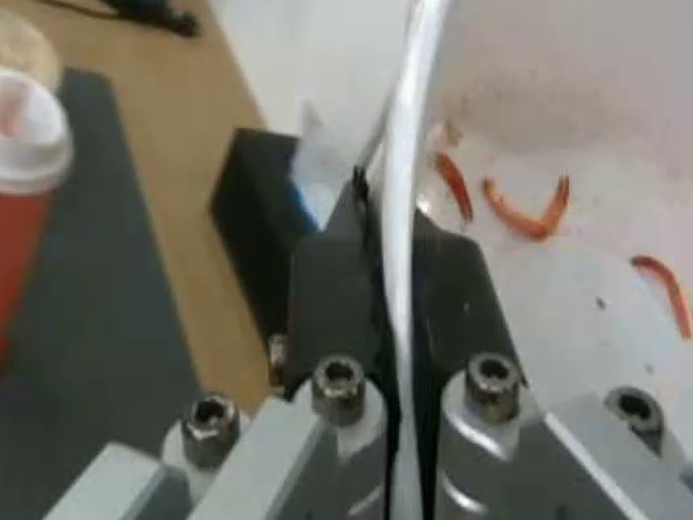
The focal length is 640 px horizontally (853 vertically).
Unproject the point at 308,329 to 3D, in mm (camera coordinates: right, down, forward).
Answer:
(-6, 8, 101)

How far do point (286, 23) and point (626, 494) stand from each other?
925 millimetres

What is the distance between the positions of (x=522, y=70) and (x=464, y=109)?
21 mm

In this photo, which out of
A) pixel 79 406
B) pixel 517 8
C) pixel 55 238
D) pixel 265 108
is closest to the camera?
pixel 517 8

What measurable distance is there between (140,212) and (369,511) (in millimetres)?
677

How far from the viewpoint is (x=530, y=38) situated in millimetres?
195

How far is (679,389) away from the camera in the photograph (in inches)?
8.19

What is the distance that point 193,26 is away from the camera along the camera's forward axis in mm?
1013

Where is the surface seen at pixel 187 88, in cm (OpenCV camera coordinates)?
(-23.5, -18.9, 92.4)

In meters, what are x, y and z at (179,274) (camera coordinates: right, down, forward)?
(-0.185, 0.012, 0.699)

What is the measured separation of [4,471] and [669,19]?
0.492m

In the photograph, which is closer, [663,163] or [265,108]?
[663,163]

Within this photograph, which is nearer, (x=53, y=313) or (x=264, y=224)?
(x=53, y=313)

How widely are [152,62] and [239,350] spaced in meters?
0.412

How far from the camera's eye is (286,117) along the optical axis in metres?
0.933

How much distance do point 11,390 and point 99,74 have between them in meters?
0.419

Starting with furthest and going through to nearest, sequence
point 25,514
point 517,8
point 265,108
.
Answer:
point 265,108
point 25,514
point 517,8

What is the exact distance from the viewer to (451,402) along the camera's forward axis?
92mm

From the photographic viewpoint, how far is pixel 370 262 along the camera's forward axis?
0.115 metres

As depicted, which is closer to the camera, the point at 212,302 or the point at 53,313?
the point at 53,313

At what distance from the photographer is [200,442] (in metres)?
0.090

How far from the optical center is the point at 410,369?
0.344ft

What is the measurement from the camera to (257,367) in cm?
67.4
